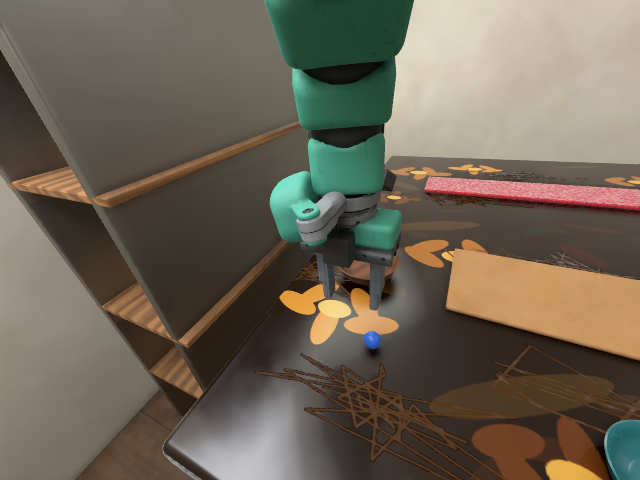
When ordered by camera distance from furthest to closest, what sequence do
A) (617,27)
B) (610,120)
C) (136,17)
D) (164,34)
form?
(610,120) > (617,27) > (164,34) > (136,17)

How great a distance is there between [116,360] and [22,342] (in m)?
0.29

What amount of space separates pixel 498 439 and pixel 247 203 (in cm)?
67.7

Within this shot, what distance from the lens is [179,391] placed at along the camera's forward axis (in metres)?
1.01

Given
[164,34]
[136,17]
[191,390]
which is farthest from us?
[191,390]

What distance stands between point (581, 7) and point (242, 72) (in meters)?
1.60

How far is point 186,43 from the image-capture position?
0.51 metres

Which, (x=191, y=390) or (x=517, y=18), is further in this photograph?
(x=517, y=18)

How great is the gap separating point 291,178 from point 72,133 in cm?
36.0

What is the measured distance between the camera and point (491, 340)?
0.40 meters

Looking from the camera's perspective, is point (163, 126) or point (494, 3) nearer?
point (163, 126)

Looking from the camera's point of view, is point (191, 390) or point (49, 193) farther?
point (191, 390)

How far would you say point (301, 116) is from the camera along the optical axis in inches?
8.27

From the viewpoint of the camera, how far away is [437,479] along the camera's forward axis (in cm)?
27.3

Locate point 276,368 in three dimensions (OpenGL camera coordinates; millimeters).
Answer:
(-64, -189, -392)

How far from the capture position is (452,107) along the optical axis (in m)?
1.59

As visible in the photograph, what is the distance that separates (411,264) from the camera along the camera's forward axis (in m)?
0.57

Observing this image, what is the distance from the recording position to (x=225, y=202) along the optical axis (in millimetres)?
662

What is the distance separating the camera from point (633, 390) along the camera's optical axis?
327 mm

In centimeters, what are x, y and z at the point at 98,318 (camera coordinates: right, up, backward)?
(-74.4, -26.4, -89.4)

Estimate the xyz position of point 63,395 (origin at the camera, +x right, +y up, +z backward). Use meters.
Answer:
(-0.809, -0.491, -0.840)

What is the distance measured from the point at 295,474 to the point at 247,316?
1.871 ft

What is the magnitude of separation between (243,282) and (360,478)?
55.6 cm
